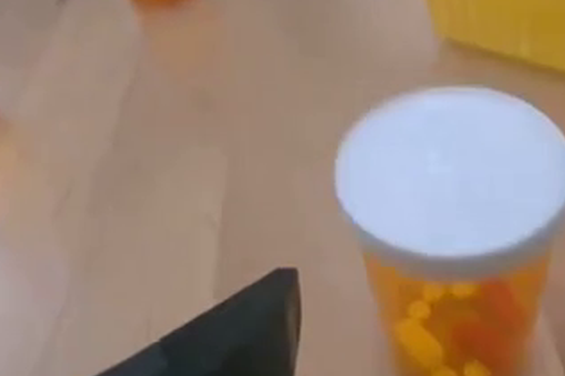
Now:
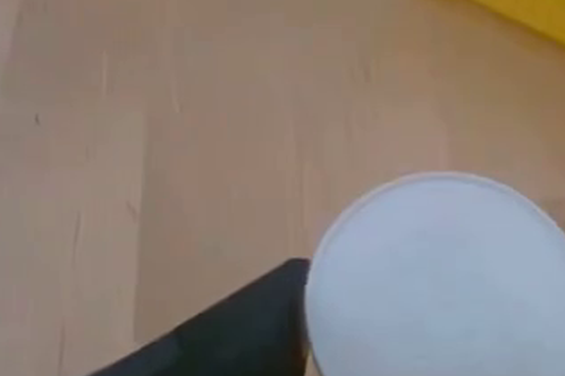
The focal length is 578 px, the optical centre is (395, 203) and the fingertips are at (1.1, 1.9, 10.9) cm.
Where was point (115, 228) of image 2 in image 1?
[199, 237]
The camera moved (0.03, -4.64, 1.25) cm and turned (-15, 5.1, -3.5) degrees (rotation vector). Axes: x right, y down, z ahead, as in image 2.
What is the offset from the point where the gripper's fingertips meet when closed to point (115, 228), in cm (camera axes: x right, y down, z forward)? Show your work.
Match in image 1: (199, 237)
Lens distortion: small
Without the rotation = (199, 237) rotated by (15, -5.1, 3.5) degrees = (137, 68)
Shift in y = 68 - 228 = -160 px
Pixels from centre = 68 - 203 = -135 px
Depth = (focal length * move down - pixels from centre * move ahead) / shift = (578 * (-4.64) - (-135) * 1.25) / (-160) = (-2681.92 - (-168.75)) / (-160) = -2513.17 / (-160) = 15.7 cm
Right of the camera = (x - centre x) * depth / focal length = (115 - 395) * 15.7 / 578 = -7.6 cm
Down from the camera = (y - centre y) * depth / focal length = (228 - 203) * 15.7 / 578 = 0.7 cm
Offset = (right, down, depth) - fingertips = (-7.6, 0.7, 15.7) - (1.1, 1.9, 10.9) = (-8.7, -1.2, 4.8) cm
Is that point where the fingertips would close? no
